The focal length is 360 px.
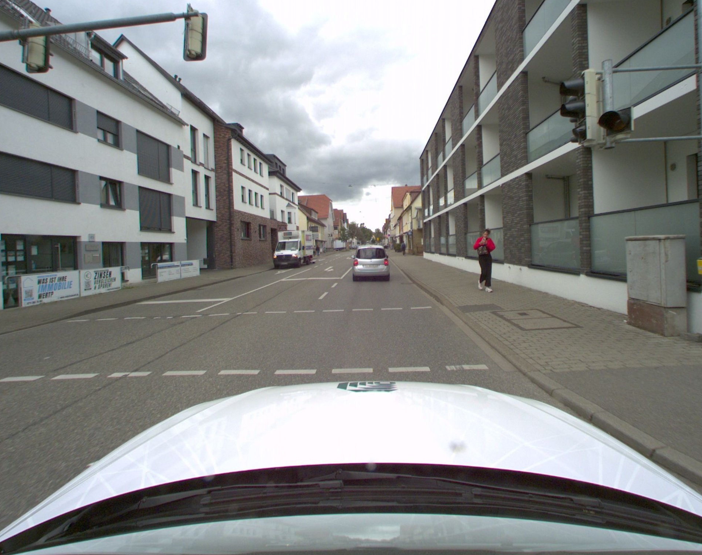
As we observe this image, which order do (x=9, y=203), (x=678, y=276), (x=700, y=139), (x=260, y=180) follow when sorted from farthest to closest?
(x=260, y=180) → (x=9, y=203) → (x=678, y=276) → (x=700, y=139)

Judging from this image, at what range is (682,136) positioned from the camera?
160 inches

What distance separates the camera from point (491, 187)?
12.9m

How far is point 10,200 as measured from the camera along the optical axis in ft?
37.8

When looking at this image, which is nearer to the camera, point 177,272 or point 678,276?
point 678,276

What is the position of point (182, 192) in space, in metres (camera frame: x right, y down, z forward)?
(-10.13, -5.08, 21.50)

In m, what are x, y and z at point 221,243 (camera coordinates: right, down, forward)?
(-9.45, -2.53, 26.28)

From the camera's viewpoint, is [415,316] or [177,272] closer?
[415,316]

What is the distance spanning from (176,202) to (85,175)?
648cm

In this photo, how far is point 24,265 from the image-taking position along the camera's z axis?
12.3 meters

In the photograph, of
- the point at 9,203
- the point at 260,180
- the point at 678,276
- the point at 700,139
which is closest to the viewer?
the point at 700,139

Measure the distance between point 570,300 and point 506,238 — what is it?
4.41 m

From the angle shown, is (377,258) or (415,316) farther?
(377,258)

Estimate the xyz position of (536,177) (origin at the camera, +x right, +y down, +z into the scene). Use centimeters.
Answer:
(583, -310, 1077)

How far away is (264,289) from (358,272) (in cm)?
392

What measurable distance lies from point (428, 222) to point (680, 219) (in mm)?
27723

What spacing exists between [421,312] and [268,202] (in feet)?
98.0

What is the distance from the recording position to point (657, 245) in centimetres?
487

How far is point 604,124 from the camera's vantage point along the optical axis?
396cm

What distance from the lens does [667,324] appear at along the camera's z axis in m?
4.90

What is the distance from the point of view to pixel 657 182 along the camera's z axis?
7062 millimetres

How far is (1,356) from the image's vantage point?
5.88 meters

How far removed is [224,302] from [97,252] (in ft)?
27.2
